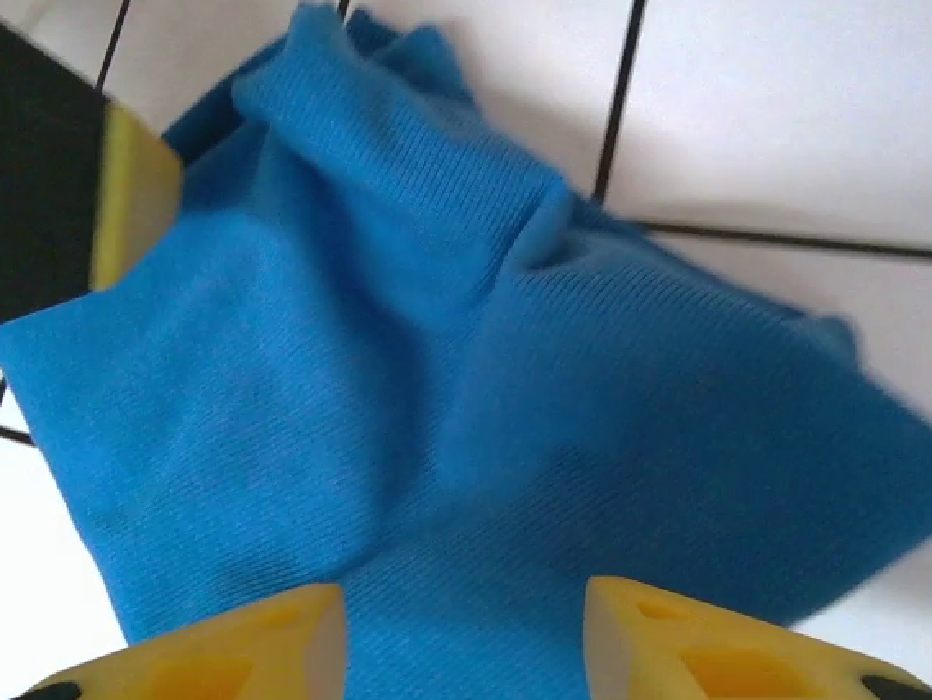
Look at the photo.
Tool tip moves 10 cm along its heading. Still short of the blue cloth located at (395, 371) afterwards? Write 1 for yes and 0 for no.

0

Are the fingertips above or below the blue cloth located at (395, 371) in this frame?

The fingertips appear below the blue cloth located at (395, 371) in the frame.

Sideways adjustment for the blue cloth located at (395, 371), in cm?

Roughly 1.6 cm left.

